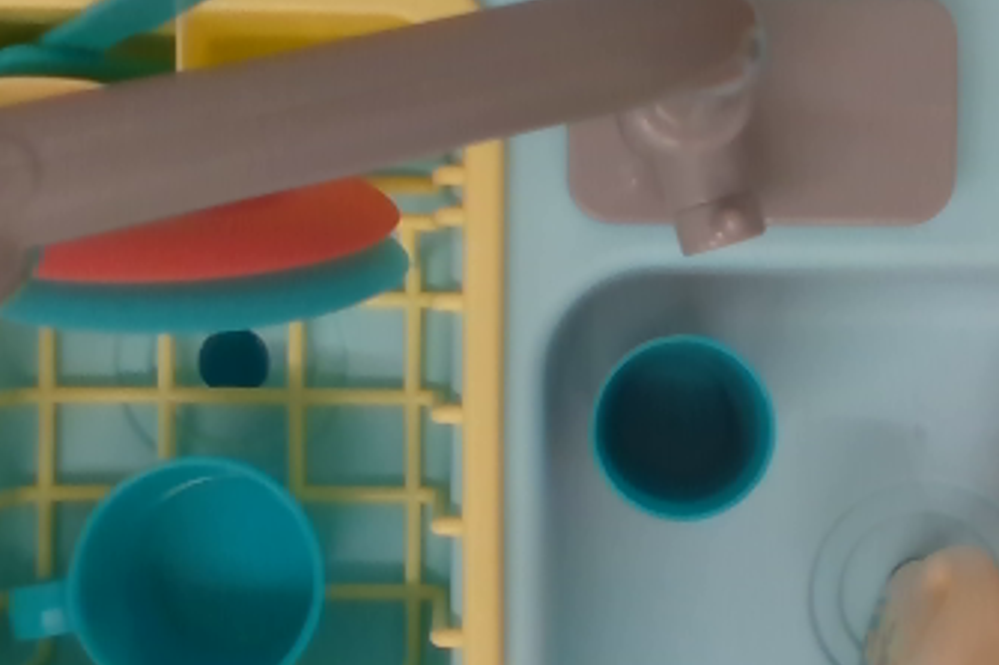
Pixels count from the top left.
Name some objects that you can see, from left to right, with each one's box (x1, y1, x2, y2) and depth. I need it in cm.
1. red plate: [33, 179, 400, 283], 37.9 cm
2. small teal cup: [593, 337, 775, 522], 45.9 cm

